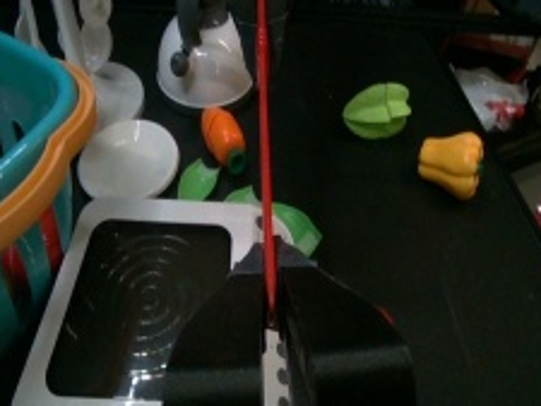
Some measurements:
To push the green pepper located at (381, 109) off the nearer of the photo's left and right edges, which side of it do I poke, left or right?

Left

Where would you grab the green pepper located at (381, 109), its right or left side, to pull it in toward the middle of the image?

Left

